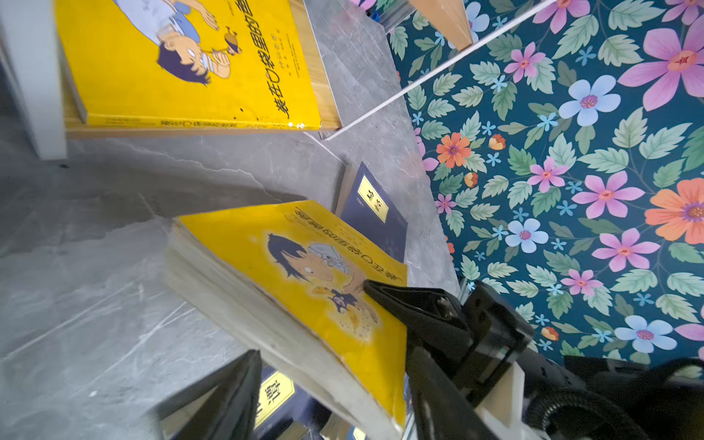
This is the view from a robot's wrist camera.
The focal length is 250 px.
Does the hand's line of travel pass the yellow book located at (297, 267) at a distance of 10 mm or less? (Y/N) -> N
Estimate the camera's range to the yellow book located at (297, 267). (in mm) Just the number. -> 152
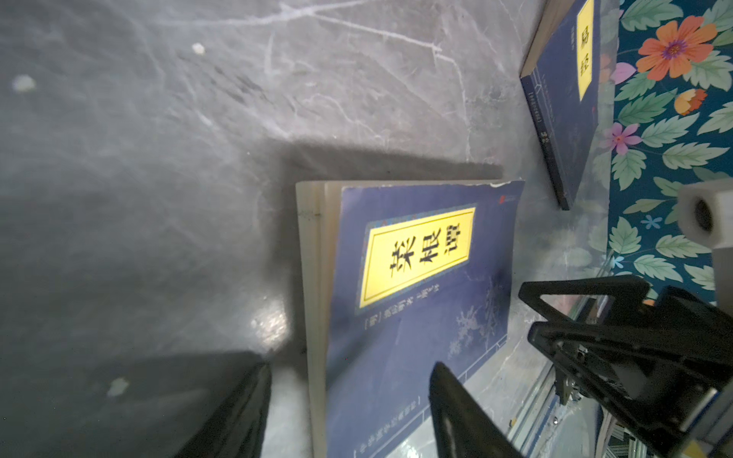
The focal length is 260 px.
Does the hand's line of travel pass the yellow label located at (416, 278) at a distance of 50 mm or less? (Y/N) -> Y
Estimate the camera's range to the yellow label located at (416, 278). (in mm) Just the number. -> 125
